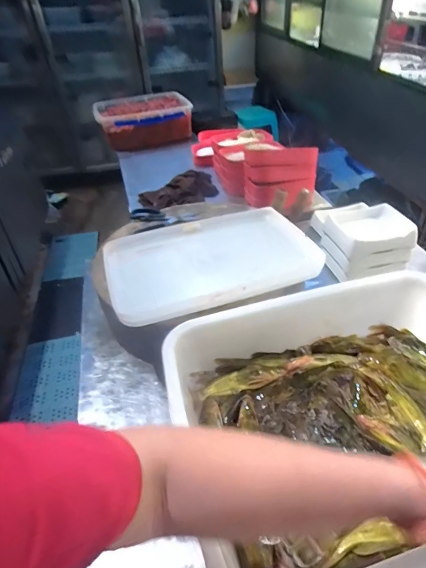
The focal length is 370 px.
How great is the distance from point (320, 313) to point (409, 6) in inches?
76.69

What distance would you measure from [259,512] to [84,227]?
2551 millimetres

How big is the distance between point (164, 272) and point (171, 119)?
904 millimetres

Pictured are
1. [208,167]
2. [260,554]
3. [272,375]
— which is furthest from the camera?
[208,167]

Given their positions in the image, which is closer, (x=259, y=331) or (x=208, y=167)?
(x=259, y=331)

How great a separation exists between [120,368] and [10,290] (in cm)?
121.2

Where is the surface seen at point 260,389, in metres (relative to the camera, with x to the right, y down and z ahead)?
(0.072, 0.158, 0.551)

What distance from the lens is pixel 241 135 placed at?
4.079 feet

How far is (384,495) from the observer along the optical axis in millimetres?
260

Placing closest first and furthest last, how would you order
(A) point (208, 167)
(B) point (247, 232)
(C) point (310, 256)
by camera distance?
1. (C) point (310, 256)
2. (B) point (247, 232)
3. (A) point (208, 167)

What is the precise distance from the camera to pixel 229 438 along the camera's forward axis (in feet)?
0.93

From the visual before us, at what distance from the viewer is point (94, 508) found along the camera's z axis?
0.665 ft

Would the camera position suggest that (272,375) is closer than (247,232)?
Yes

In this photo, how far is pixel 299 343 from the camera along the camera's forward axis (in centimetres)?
59.3

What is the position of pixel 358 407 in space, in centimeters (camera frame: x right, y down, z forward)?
(20.7, 17.7, 51.8)

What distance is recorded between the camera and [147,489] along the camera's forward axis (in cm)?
26.5

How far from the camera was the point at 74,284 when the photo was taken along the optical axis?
2.11 meters

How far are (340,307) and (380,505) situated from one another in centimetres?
34.9

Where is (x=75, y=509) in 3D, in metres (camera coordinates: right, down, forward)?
(-0.072, 0.119, 0.195)

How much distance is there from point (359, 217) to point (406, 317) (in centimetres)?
28.9

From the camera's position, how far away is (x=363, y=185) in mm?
2041

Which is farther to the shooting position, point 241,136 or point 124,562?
point 241,136

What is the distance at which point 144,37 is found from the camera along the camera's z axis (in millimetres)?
2484
